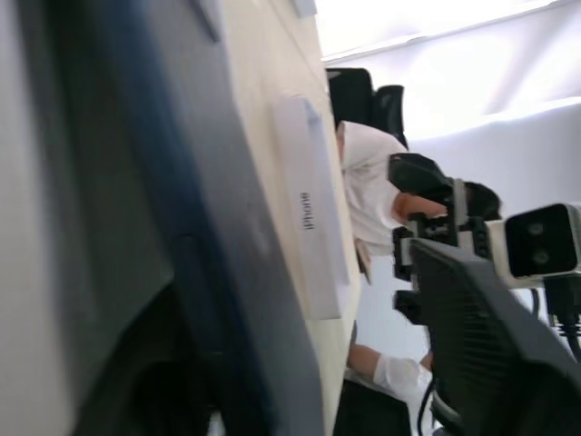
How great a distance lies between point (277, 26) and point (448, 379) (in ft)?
1.284

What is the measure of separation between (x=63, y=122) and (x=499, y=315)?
102 mm

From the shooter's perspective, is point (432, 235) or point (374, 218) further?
point (374, 218)

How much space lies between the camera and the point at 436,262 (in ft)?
0.283

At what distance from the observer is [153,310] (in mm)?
70

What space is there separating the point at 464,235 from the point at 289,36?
327 millimetres

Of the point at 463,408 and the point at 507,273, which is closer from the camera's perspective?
the point at 463,408

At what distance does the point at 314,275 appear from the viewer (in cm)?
30.7

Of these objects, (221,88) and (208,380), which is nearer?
(208,380)

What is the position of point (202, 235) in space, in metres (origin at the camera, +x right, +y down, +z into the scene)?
(-0.015, 0.003, 0.061)

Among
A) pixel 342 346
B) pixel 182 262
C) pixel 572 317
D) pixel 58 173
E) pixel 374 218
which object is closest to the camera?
pixel 182 262

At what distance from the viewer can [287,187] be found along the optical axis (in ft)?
1.010

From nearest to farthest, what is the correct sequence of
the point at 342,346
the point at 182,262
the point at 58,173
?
the point at 182,262
the point at 58,173
the point at 342,346

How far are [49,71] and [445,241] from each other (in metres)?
0.231

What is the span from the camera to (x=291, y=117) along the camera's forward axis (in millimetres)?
308

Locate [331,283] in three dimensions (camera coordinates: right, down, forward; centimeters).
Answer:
(3.5, 5.5, 30.6)

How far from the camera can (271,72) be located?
0.327 m

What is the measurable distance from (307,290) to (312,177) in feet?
0.317

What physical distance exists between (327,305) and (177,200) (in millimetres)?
264

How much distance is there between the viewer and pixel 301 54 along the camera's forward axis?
0.504 m

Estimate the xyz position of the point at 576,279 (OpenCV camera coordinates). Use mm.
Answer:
(175, 36, 215)

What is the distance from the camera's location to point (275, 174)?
286 millimetres

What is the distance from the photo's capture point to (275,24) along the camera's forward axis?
1.225 ft
